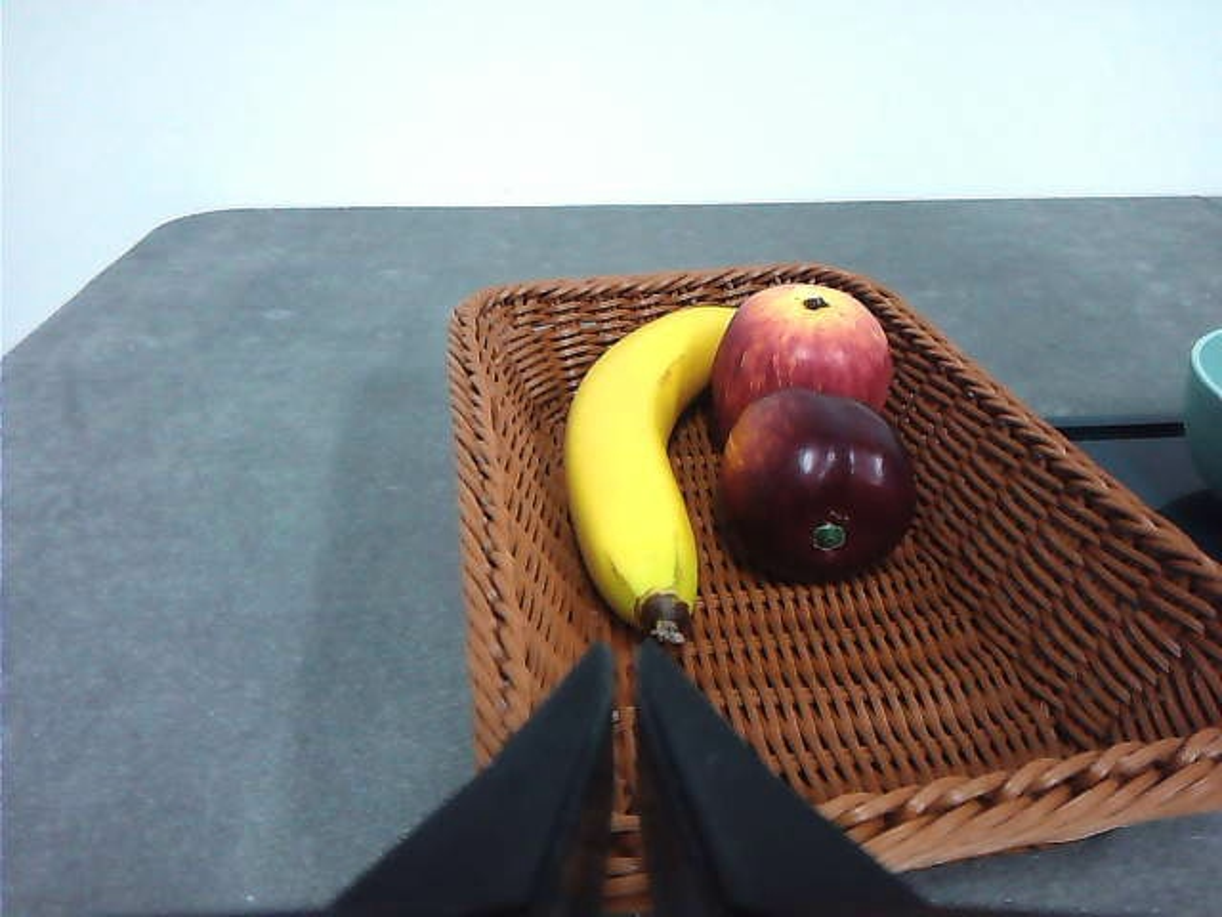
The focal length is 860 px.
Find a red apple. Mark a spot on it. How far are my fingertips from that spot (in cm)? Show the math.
Where the fingertips would meet: at (632, 667), depth ≈ 12.3 cm
Red apple: at (802, 344), depth ≈ 31.8 cm
Forward = object depth - fingertip depth = 31.8 - 12.3 = 19.5 cm
Right of the fingertips ≈ 6.4 cm
Down from the fingertips ≈ -7.2 cm
Straight-line distance = sqrt(forward^2 + right^2 + down^2) = sqrt(19.5^2 + 6.4^2 + (-7.2)^2) = 21.7 cm
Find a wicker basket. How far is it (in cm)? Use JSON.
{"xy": [1070, 575], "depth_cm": 25.8}
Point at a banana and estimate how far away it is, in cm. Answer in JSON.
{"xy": [629, 461], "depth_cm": 29.2}
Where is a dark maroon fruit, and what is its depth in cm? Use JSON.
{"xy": [820, 484], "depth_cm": 27.0}
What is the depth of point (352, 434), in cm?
39.4
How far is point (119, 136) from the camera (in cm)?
62.0
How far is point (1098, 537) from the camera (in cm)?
25.4
